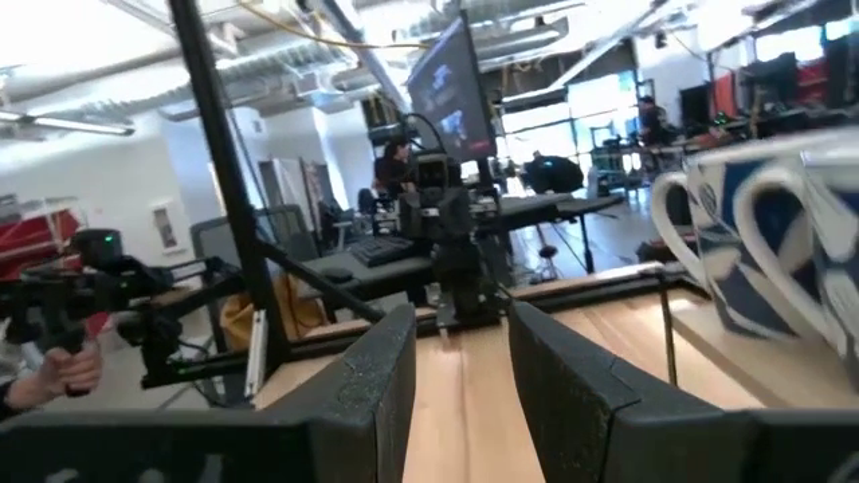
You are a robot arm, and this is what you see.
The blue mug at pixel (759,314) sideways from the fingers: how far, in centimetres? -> 17.4 right
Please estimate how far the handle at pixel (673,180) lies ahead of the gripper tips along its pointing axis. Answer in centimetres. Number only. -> 18.8
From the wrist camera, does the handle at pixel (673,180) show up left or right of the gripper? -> right
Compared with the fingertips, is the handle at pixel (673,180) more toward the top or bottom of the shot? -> top
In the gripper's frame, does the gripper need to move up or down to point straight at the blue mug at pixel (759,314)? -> down
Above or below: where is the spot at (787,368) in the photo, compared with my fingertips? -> below
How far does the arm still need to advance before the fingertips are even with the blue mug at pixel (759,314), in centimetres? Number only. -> 11.2
